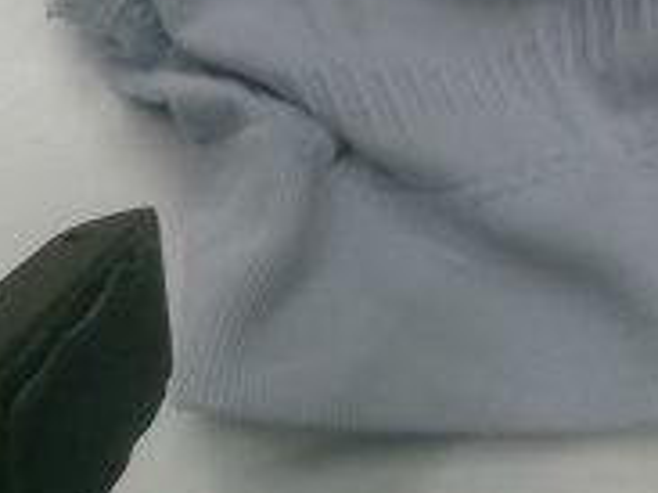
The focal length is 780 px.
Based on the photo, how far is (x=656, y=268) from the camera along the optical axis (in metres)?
0.153

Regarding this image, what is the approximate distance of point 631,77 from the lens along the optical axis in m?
0.168

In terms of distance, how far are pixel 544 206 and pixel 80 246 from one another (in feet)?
0.332

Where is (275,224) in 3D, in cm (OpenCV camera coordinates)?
(-1.0, -0.4, 15.8)

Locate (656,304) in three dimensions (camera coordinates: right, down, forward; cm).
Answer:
(6.6, 1.2, 15.1)

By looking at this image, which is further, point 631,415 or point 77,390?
point 631,415

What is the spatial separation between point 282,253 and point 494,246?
4.3cm

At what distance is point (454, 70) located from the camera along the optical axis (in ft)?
0.565

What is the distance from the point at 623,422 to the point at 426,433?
0.129 feet

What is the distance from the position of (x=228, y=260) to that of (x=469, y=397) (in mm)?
55

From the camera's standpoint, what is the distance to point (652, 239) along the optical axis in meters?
0.156

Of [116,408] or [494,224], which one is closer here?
[116,408]

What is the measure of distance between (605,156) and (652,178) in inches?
0.43

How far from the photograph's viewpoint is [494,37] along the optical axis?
0.571 feet

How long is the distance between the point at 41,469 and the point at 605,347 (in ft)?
0.377

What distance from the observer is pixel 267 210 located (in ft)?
0.527

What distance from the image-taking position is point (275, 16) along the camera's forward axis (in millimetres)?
176

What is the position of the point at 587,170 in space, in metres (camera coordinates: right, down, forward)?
(0.055, -0.016, 0.161)

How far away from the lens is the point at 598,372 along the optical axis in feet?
0.498

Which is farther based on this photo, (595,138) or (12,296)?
(595,138)

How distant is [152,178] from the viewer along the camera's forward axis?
0.601ft
